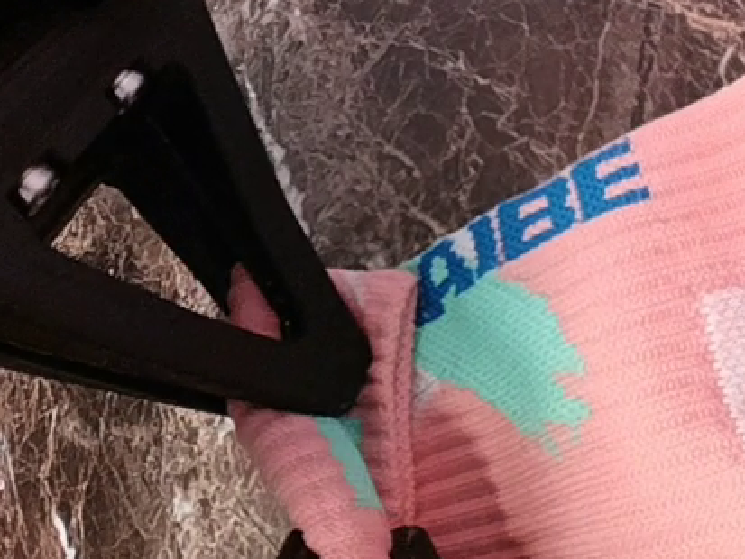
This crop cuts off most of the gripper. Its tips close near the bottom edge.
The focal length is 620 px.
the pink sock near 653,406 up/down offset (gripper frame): 3.3 cm up
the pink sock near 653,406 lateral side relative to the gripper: right
